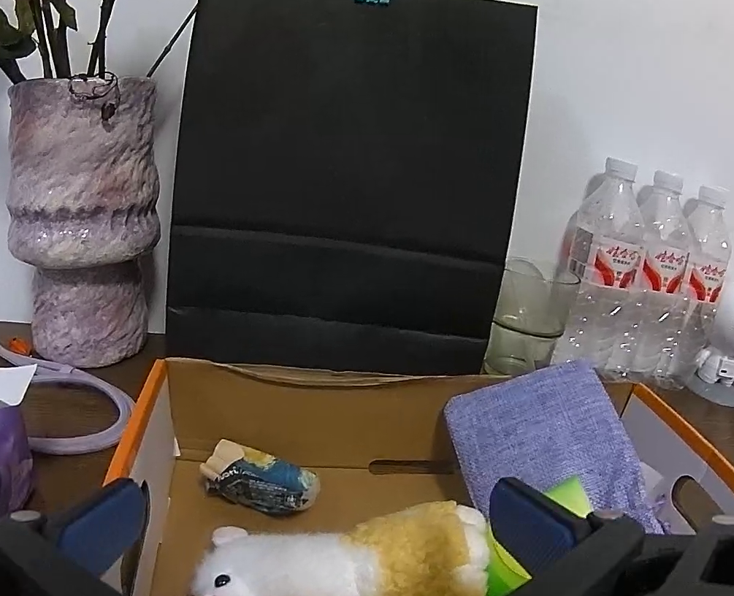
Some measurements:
Q1. Compare the spot at x=369, y=567 with the spot at x=589, y=251: which one is closer to the camera? Reply in plain English.
A1. The spot at x=369, y=567 is closer.

Q2. Which of the plush toy at x=380, y=570 and the spot at x=615, y=171 is at the front, depth-wise? Reply in plain English.
A2. The plush toy at x=380, y=570, I think.

Q3. camera to the spot at x=261, y=415 distance pls
Reply in plain English.
A3. About 31.7 cm from the camera.

Q4. Which is farther out, the spot at x=354, y=562 or the spot at x=543, y=209? Reply in plain English.
A4. Probably the spot at x=543, y=209.

Q5. How far from the plush toy at x=380, y=570 is the spot at x=589, y=251? Reply in plain English.
A5. 40.3 cm

Q6. How far does the spot at x=630, y=375 lie from the point of view of this shot? Reply in plain English.
A6. 53.2 cm, roughly.

